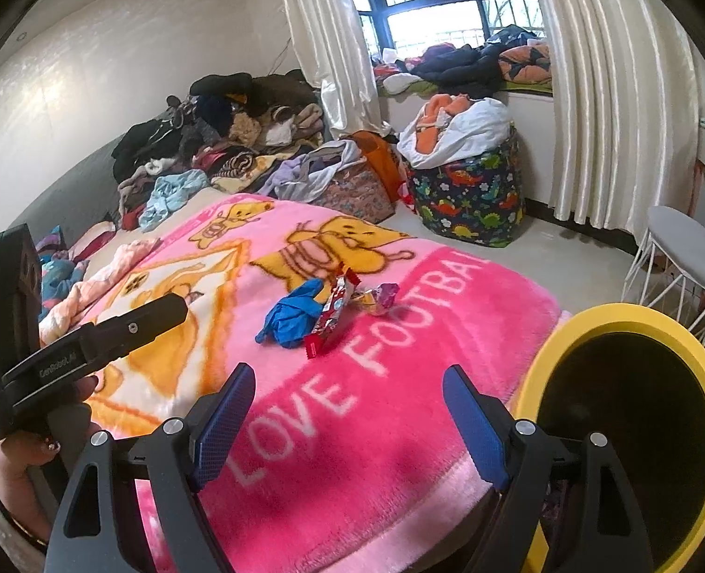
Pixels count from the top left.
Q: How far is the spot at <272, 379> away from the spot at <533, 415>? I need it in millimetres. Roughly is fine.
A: 219 millimetres
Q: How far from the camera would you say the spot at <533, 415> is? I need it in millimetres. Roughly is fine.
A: 143 millimetres
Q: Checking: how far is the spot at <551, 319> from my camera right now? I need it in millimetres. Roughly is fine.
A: 245 millimetres
